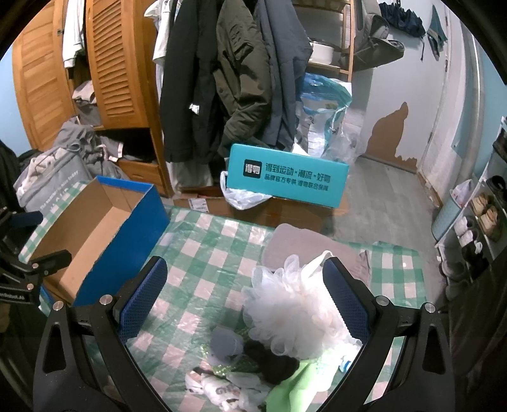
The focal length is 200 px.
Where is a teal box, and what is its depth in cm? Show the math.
Position in the image: (285, 176)
Opposite edges: (281, 198), (290, 152)
Apparent size = sqrt((290 - 281)**2 + (198 - 152)**2) = 47 px
Physical size ~ 13.3 cm
Depth = focal length * physical size / apparent size = 200 * 13.3 / 47 = 56.6 cm
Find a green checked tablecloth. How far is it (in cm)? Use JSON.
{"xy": [203, 254], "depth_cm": 37.1}
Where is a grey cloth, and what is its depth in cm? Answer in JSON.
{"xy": [304, 247], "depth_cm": 33.5}
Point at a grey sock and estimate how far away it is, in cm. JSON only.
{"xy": [227, 344], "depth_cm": 20.9}
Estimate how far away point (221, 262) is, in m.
0.364
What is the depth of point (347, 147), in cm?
50.9
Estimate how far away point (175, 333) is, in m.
0.258
